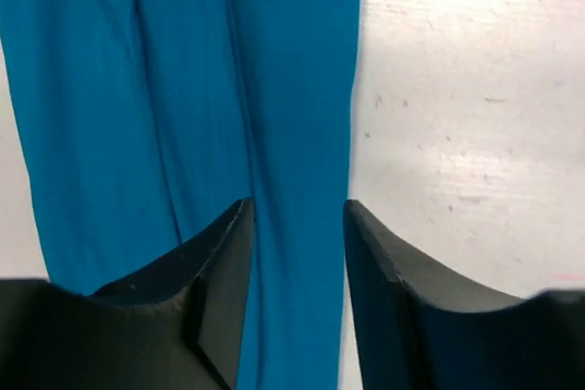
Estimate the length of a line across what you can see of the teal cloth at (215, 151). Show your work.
Physical span ≈ 20.3 cm
Opposite edges: (23, 151), (348, 151)
Apparent span = 348 - 23 = 325 px
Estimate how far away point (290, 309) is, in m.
0.284
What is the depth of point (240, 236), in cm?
11.5
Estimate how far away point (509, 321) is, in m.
0.038
